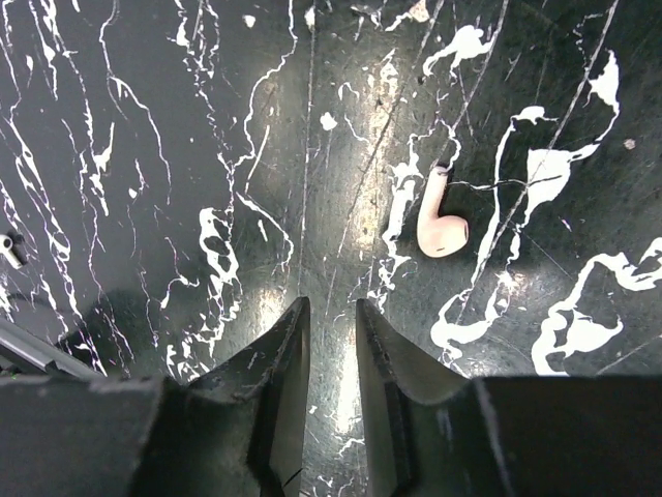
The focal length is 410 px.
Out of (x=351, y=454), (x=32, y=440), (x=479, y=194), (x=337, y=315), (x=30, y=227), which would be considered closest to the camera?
(x=32, y=440)

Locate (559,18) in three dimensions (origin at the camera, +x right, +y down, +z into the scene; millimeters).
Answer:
(63, -66, 112)

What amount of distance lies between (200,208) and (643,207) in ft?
0.614

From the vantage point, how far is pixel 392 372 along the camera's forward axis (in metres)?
0.080

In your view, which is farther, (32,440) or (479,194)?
(479,194)

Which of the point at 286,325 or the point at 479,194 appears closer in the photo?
the point at 286,325

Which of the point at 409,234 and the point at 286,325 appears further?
the point at 409,234

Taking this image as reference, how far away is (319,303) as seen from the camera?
0.201 m

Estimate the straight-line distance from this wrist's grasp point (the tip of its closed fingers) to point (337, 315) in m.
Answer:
0.051

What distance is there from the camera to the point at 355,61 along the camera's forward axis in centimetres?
14.3

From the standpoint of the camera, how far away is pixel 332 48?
0.145 metres

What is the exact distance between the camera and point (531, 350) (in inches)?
6.26

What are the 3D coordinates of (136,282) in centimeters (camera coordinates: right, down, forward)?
(-13.3, 2.0, 27.0)

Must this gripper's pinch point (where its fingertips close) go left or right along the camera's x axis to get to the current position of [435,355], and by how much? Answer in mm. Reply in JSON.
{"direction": "right", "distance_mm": 47}

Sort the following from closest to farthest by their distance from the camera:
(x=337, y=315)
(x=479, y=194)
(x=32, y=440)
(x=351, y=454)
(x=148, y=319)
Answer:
(x=32, y=440) < (x=479, y=194) < (x=337, y=315) < (x=351, y=454) < (x=148, y=319)

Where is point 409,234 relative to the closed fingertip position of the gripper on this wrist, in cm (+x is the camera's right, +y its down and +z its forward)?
(3.1, -2.7, 1.3)

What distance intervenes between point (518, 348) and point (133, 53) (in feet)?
0.704

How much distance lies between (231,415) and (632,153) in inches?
5.15

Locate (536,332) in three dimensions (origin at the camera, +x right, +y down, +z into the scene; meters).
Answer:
(0.077, 0.031, 0.155)

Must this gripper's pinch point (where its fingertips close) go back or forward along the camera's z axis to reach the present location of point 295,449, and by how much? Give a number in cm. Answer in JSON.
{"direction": "back", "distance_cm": 3.9}

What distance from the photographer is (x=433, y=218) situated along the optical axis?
15.1 centimetres

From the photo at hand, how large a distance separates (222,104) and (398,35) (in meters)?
0.083

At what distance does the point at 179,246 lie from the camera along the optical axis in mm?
232

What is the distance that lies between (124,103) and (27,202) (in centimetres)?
15.2

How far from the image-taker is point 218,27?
6.38 inches

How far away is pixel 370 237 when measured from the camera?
17.1 centimetres

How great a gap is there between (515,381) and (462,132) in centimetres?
11.9
